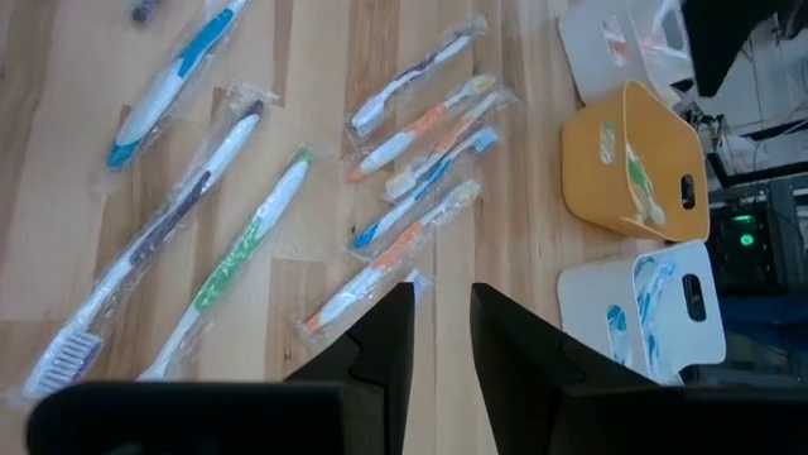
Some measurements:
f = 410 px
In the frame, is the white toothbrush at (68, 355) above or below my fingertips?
below

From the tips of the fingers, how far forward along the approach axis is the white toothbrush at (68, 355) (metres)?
0.055 metres

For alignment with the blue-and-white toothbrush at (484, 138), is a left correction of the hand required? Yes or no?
no

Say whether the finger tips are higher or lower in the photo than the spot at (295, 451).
higher

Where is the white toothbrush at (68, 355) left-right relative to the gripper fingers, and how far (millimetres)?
left by 161 millimetres

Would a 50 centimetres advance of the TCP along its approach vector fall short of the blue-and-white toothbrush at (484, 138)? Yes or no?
no

